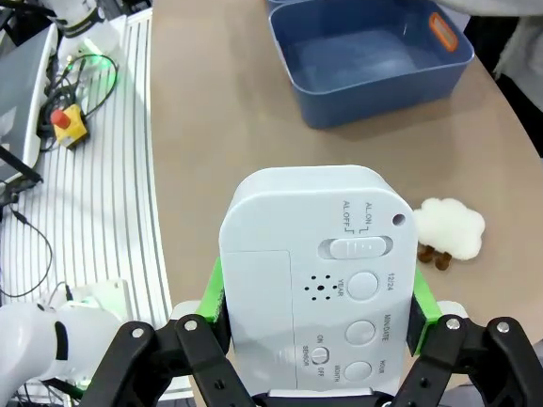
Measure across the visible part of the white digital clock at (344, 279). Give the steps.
True size: about 6.4 cm
Edge pixels: (222, 279), (414, 280)
Size in the image = sqrt((414 - 222)^2 + (280 - 279)^2) = 192 px
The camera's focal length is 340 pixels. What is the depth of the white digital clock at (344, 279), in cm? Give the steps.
Distance from the camera = focal length * true size / size in the image = 340 * 6.4 / 192 = 11.3 cm
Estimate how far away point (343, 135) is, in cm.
49.7
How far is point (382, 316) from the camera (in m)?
0.111
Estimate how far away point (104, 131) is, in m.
0.750
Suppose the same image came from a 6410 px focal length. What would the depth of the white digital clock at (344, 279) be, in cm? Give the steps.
Distance from the camera = focal length * true size / size in the image = 6410 * 6.4 / 192 = 213.7 cm
